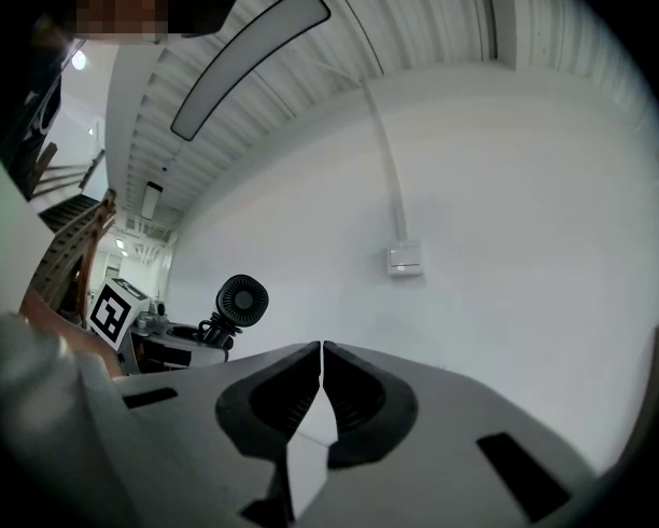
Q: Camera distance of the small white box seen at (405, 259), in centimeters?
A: 39.5 centimeters.
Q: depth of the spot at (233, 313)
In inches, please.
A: 7.6 inches.
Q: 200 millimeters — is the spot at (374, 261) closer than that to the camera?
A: No.
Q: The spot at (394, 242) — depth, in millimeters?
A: 461 millimeters.
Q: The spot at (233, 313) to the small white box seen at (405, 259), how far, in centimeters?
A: 38.9 centimeters.
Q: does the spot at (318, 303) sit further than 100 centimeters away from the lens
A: No.
